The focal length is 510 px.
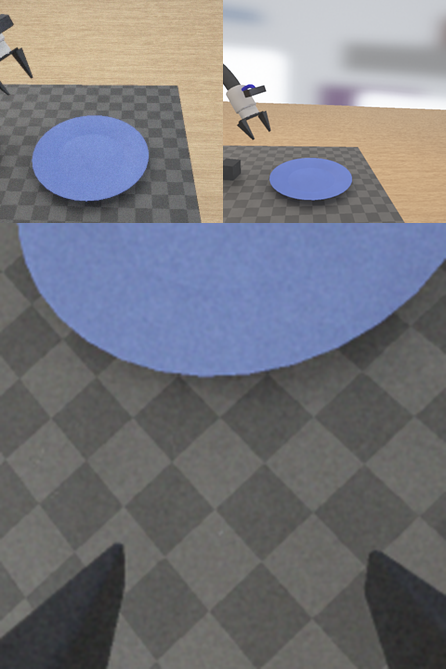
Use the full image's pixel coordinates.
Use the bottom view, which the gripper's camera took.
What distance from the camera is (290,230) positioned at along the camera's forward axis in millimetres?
259

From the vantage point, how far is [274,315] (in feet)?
0.792

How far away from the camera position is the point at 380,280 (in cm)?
23.4

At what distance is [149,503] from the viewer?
0.241 meters

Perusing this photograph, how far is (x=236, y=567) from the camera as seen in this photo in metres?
0.227

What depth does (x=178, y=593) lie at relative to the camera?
22.9 centimetres

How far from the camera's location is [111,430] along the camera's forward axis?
254mm
